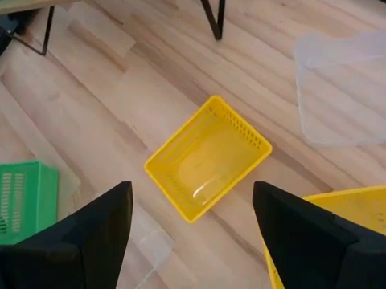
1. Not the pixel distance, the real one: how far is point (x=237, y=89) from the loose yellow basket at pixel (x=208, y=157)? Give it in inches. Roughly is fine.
About 5 inches.
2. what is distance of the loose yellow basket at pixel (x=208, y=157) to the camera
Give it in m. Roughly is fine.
About 0.42 meters.
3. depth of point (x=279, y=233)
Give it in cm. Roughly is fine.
About 9 centimeters.
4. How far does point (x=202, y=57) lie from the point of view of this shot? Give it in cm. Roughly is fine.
About 45 centimeters.
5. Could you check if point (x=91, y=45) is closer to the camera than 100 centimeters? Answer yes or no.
Yes.
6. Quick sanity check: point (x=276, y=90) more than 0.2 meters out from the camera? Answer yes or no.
Yes.
